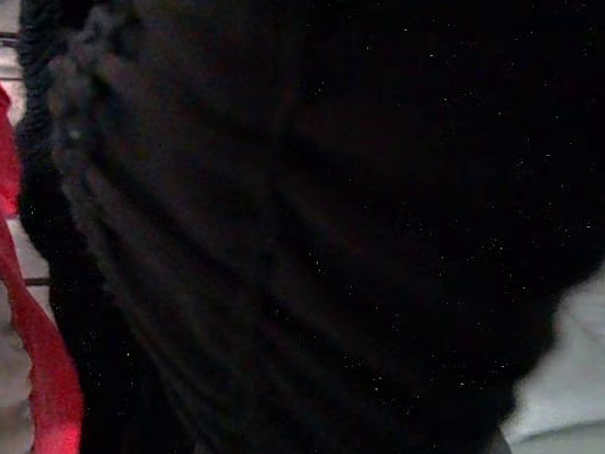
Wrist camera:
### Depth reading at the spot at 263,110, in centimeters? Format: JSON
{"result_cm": 5.3}

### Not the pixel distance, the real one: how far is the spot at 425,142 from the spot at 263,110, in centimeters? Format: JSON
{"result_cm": 1.8}

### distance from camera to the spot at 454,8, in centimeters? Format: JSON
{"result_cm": 4.3}

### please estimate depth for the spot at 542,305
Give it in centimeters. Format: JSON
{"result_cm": 5.7}

